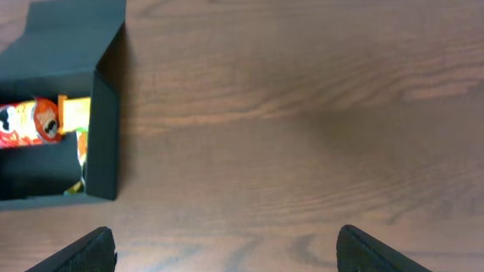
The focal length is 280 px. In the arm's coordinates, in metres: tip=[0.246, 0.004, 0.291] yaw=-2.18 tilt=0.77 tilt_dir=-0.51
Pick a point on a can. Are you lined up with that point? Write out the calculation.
Can: pixel (14, 125)
Spot straight below the gripper: (241, 244)
Offset right in the picture ≈ -0.317 m
Offset up in the picture ≈ 0.156 m
Picture right, in the arm's axes = (cos(yaw), sin(yaw)) = (cos(-2.18), sin(-2.18)) = (-0.572, -0.820)
Picture up, in the arm's axes = (-sin(yaw), cos(yaw)) = (0.820, -0.572)
Move = offset right · picture right + offset up · picture up = -0.317 · (-0.572, -0.820) + 0.156 · (0.820, -0.572) = (0.309, 0.171) m
Target = tip + move = (0.246, 0.004) + (0.309, 0.171) = (0.555, 0.175) m
Distance to move = √(0.309² + 0.171²) = 0.353 m
Lined up (within 0.02 m)? 0.353 ≥ 0.02, so no
